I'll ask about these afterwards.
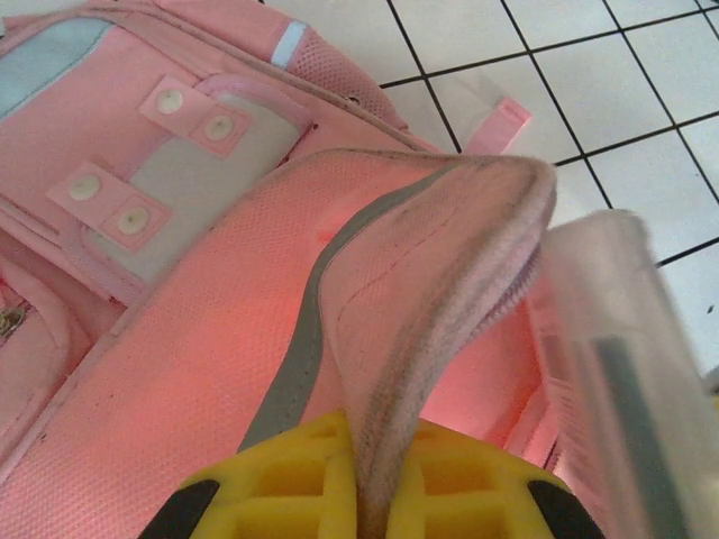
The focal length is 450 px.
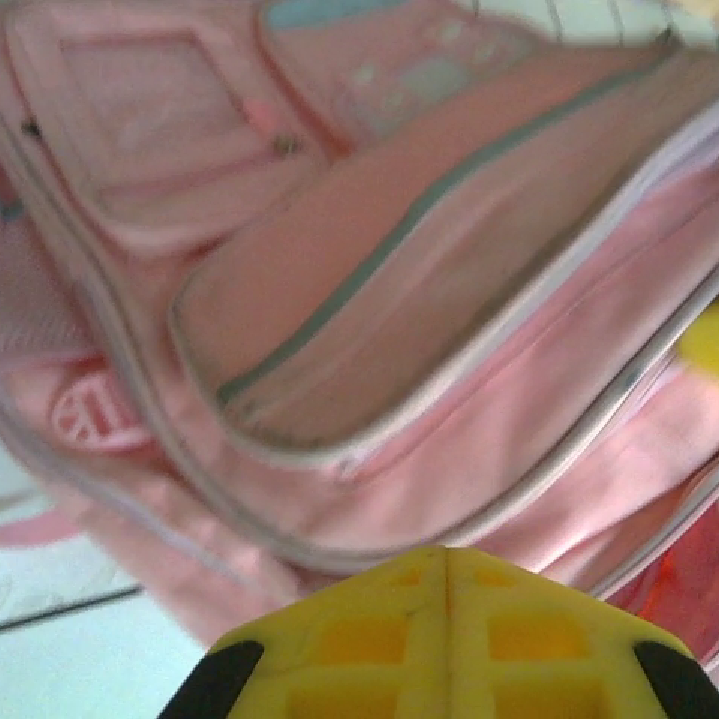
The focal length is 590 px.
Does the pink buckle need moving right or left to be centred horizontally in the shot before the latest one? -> right
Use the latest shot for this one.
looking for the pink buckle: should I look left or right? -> left
